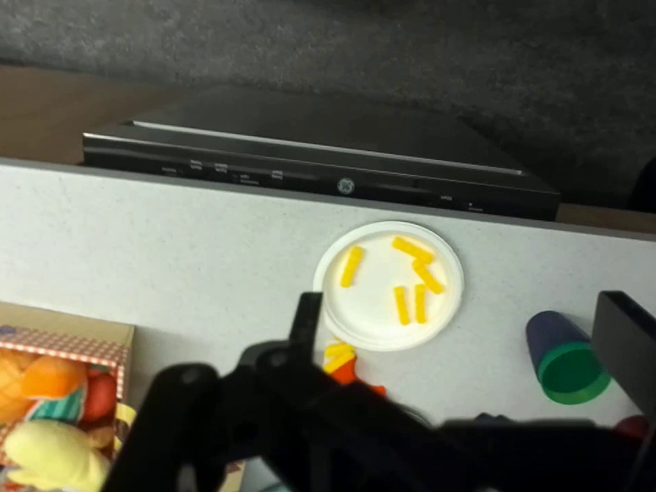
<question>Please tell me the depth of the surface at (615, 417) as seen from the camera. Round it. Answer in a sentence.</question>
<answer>The surface at (615, 417) sits about 2 ft away.</answer>
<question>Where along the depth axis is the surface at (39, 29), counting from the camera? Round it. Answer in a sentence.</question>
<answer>The depth is 5 ft.</answer>
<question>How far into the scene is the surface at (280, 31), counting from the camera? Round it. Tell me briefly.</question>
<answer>Somewhere near 4 ft.</answer>
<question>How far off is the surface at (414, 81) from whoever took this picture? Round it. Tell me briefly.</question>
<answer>Approximately 5 ft.</answer>
